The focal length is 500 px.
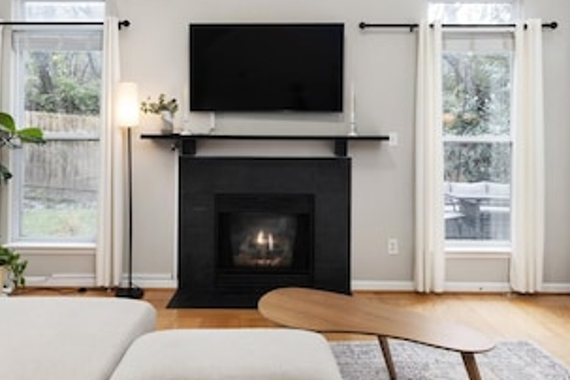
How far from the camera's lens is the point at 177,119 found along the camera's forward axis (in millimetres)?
4027

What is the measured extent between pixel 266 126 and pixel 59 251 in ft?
6.48

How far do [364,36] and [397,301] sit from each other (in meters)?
2.07

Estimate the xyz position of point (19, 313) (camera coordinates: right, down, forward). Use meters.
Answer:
(-1.16, 0.53, 2.21)

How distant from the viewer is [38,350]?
5.99 feet

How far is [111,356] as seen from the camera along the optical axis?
6.16 ft

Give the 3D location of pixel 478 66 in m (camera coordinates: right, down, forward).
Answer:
(1.57, -1.02, 4.10)

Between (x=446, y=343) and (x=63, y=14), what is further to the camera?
(x=63, y=14)

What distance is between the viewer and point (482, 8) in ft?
13.4

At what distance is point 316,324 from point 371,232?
1970 millimetres

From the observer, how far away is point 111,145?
12.9 ft

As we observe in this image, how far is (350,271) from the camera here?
4028 millimetres

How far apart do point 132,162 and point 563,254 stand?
3.53 meters

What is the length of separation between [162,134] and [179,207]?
23.2 inches

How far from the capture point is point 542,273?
13.6 ft

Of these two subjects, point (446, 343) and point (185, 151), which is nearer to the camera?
point (446, 343)

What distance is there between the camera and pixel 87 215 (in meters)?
4.18

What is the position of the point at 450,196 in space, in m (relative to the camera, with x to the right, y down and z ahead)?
(1.35, 0.04, 4.22)

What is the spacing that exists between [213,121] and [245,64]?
52cm

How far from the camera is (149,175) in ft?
13.3

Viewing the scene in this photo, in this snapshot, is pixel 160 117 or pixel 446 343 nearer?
pixel 446 343
